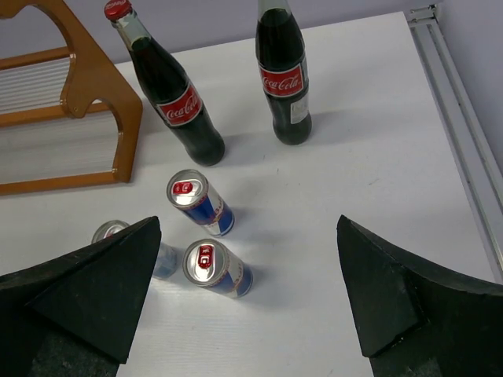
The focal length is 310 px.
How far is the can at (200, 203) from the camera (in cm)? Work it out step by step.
True size: about 4.8 cm
Edges: (190, 218), (213, 188)
Size in the image = sqrt((213 - 190)^2 + (218 - 188)^2) = 38 px
Distance = focal length * true size / size in the image = 310 * 4.8 / 38 = 39.2 cm
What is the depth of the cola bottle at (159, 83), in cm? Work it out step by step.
True size: about 5.6 cm
Edges: (144, 93), (183, 69)
Size in the image = sqrt((183 - 144)^2 + (93 - 69)^2) = 46 px
Distance = focal length * true size / size in the image = 310 * 5.6 / 46 = 37.7 cm
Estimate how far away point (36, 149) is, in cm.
63.4
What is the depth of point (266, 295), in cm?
43.0
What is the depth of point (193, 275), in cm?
32.6
